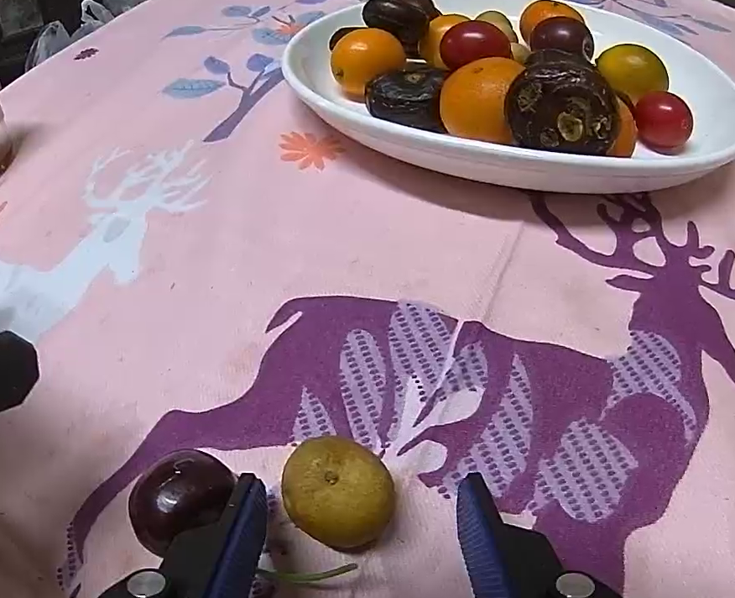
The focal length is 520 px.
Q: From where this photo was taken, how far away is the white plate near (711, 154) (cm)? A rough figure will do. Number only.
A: 16
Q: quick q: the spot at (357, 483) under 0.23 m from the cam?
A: Yep
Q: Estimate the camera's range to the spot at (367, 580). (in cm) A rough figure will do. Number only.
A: 11
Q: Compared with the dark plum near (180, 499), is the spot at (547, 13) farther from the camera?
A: Yep
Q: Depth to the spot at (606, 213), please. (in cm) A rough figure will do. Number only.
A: 19
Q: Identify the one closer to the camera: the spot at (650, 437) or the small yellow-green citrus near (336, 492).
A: small yellow-green citrus near (336, 492)
